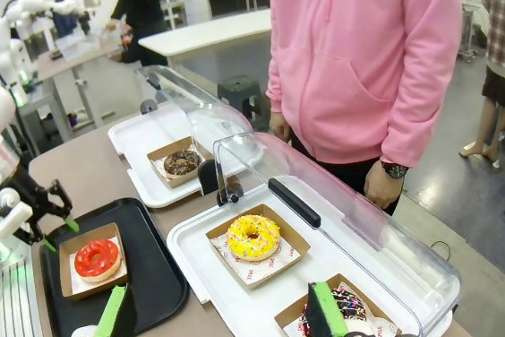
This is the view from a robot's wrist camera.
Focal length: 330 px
1. If you number the objects in this photo along a horizontal line so that the chocolate donut near (x=180, y=163) gets a smaller number than the red-glazed donut near (x=98, y=260), do you start counting from the right or left?
(A) left (B) right
B
2. Reading this image like a line of Arabic text, which would you reach first, the red-glazed donut near (x=98, y=260) or the chocolate donut near (x=180, y=163)?
(A) the red-glazed donut (B) the chocolate donut
B
